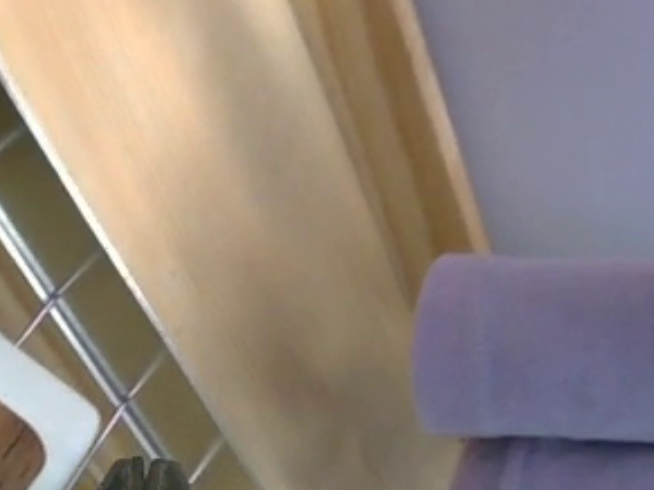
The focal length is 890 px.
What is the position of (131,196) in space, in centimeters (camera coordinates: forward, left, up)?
(31.1, 6.9, 1.7)

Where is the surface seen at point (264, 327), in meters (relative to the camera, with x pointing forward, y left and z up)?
(0.374, 0.027, -0.035)

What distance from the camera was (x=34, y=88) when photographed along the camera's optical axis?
27.6cm

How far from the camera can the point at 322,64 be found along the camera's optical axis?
1.389 ft

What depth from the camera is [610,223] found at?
1.495ft

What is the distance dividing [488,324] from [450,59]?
20.8 centimetres

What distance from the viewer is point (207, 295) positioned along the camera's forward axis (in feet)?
1.126

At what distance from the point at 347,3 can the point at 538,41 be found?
0.274 ft

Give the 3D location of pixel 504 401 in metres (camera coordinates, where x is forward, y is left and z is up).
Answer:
(0.245, -0.047, -0.042)

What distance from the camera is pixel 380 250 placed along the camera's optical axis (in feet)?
1.539

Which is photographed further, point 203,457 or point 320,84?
point 320,84

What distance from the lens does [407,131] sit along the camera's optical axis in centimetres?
43.3

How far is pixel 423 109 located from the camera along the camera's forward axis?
0.425m

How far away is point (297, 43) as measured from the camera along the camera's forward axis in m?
0.412

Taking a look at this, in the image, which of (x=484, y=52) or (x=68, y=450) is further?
(x=484, y=52)

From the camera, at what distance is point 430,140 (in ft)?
1.421

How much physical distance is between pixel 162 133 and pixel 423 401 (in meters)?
0.143

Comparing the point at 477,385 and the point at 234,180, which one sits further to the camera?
the point at 234,180

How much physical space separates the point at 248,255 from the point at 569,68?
164 mm

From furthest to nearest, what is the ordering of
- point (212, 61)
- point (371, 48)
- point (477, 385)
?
point (371, 48) → point (212, 61) → point (477, 385)

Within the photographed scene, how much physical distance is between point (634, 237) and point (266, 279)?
7.50 inches

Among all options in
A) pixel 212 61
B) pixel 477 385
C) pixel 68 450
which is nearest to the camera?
pixel 68 450

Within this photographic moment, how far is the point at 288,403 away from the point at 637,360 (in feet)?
0.614
